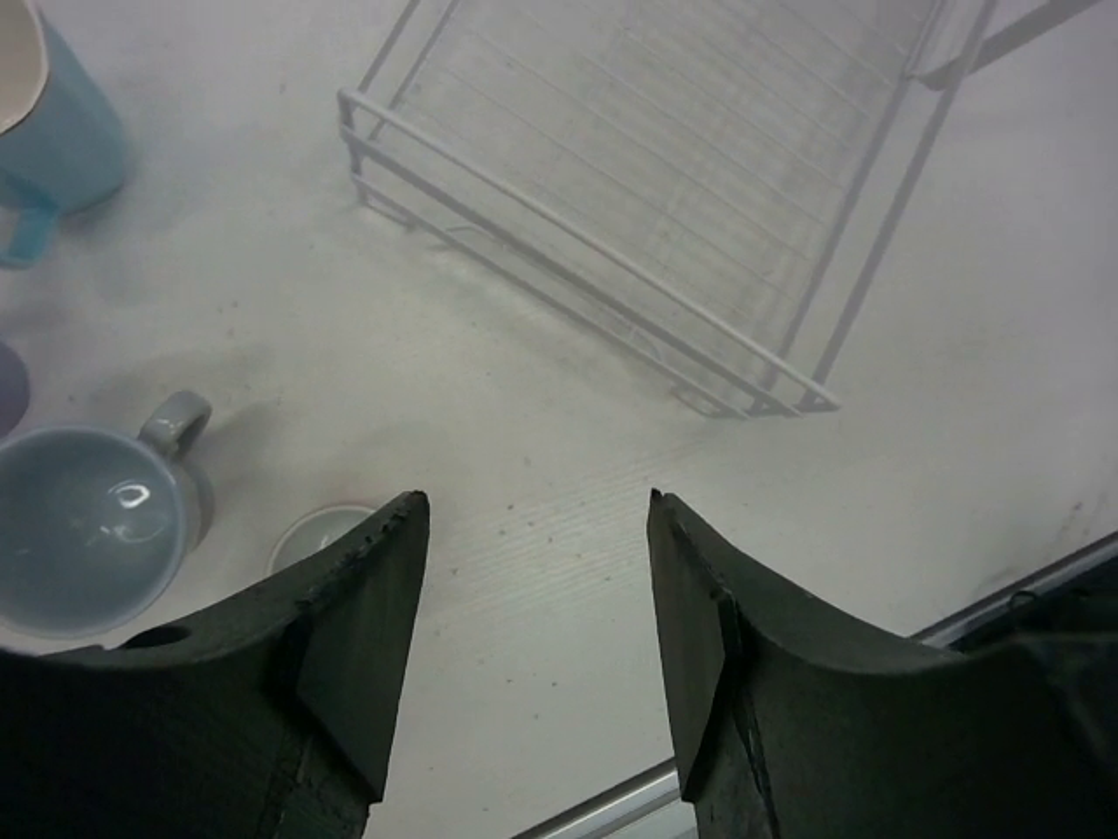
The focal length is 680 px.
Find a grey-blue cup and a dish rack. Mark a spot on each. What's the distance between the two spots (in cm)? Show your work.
Grey-blue cup: at (102, 507), depth ≈ 33.4 cm
Dish rack: at (654, 161), depth ≈ 43.7 cm
Gap across the image ≈ 35.5 cm
Depth gap = 43.7 − 33.4 = 10.3 cm
Total distance = √(gap across the image² + depth gap²) = √(35.5² + 10.3²) = 37.0 cm
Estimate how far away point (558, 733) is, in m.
0.416
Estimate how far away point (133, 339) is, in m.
0.362
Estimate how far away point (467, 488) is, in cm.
40.5
